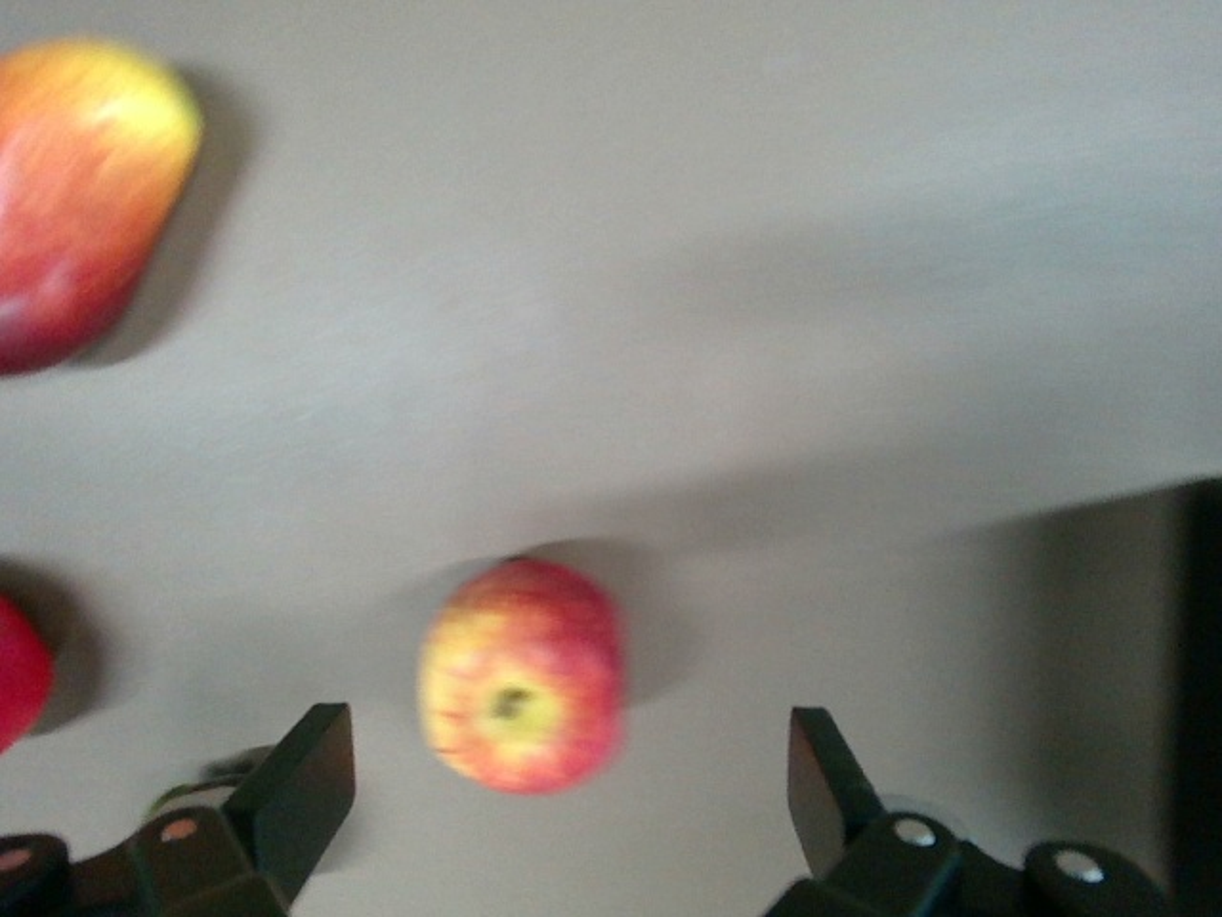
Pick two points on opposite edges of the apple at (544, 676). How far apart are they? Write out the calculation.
Real size ≈ 6.4 cm
Opposite edges: (419, 676), (623, 676)
Apparent size = 623 - 419 = 204 px
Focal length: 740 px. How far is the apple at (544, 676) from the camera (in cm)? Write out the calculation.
Distance = focal length · real size / apparent size = 740 · 6.4 / 204 = 23.2 cm
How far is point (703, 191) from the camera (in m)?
0.256
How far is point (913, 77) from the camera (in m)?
0.247
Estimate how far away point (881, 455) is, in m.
0.272
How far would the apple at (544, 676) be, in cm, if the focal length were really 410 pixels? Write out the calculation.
Distance = focal length · real size / apparent size = 410 · 6.4 / 204 = 12.9 cm
